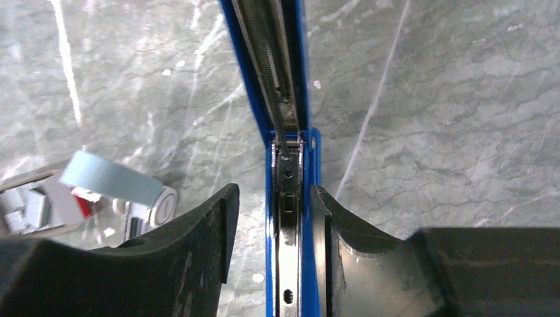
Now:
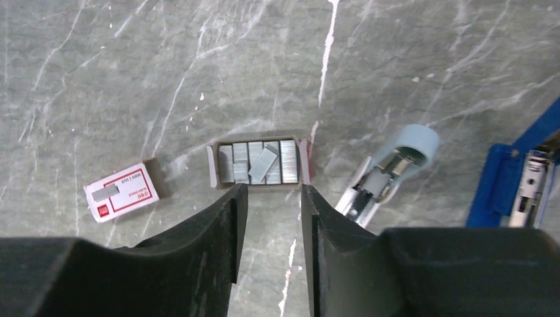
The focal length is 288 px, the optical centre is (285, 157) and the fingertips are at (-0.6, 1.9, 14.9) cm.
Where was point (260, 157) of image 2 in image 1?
[30, 201]
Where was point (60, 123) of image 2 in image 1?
out of view
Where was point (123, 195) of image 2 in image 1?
out of view
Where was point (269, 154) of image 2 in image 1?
[36, 197]
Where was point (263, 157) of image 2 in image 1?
[33, 201]
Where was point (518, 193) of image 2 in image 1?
[274, 192]
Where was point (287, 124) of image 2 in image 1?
[57, 155]
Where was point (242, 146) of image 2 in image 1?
[14, 192]
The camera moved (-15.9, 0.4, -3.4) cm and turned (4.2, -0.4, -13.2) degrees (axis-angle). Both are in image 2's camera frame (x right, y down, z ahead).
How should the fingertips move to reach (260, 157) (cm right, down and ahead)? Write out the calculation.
In image 1: (30, 201)
Lens distortion: small
With the camera's turn undone = (30, 201) rotated by (-4.2, 0.4, 13.2) degrees = (26, 163)
Parallax in x = 26 - 260 = -234 px
Pixels from centre = 26 - 285 = -259 px
Depth = (focal length * move right - pixels from centre * move ahead) / parallax = (288 * (-15.9) - (-259) * (-3.4)) / (-234) = (-4579.2 - 880.6) / (-234) = -5459.8 / (-234) = 23.3 cm
Right of the camera = (x - centre x) * depth / focal length = (260 - 285) * 23.3 / 288 = -2.0 cm
Down from the camera = (y - centre y) * depth / focal length = (157 - 157) * 23.3 / 288 = 0.0 cm
From the fingertips = (right, down, depth) - fingertips = (-2.0, 0.0, 23.3) - (-0.6, 1.9, 14.9) = (-1.4, -1.9, 8.4) cm
Would the fingertips close on that exact spot? no
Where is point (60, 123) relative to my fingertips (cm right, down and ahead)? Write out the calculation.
In image 1: out of view, so can't triangulate
Depth by eye ~ 27.6 cm
Right of the camera ~ -21.9 cm
Down from the camera ~ -3.2 cm
From the fingertips = (right, down, depth) - fingertips = (-21.9, -3.2, 27.6) - (-0.6, 1.9, 14.9) = (-21.3, -5.1, 12.7) cm
Would the fingertips close on that exact spot? no
